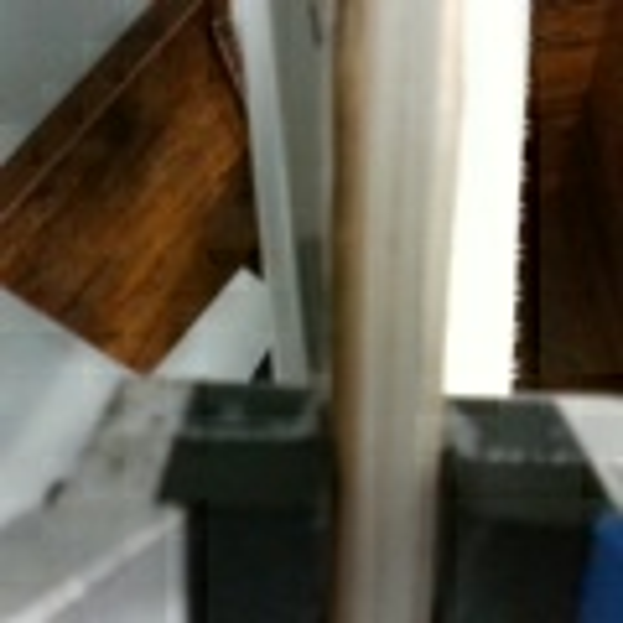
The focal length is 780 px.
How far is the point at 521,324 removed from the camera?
1.186 ft

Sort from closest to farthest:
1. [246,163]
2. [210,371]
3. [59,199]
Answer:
[59,199]
[246,163]
[210,371]

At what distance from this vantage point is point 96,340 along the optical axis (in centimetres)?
31.4

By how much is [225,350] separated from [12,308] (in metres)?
0.195

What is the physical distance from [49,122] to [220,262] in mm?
128

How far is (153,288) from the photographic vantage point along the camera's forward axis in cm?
32.3

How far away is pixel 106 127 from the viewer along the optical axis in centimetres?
24.3

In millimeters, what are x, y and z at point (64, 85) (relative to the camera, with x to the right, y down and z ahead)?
(-80, -74, 236)

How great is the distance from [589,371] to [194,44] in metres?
0.212

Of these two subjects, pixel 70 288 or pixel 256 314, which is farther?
pixel 256 314

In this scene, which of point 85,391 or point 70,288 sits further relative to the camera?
point 85,391

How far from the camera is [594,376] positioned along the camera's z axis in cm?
34.4

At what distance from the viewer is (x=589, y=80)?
0.306 metres

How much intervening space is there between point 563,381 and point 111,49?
22.7cm

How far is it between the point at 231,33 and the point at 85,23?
4.6 centimetres

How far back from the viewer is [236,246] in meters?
0.358

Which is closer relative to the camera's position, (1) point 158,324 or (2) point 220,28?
(2) point 220,28

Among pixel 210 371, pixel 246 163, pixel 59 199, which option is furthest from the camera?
pixel 210 371

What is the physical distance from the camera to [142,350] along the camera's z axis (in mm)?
350

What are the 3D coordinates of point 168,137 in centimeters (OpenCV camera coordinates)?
(-5.7, -6.8, 27.0)

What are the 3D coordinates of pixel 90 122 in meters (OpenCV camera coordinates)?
(-0.073, -0.064, 0.237)

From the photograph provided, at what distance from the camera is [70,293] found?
28.0cm

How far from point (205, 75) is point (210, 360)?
0.717 ft
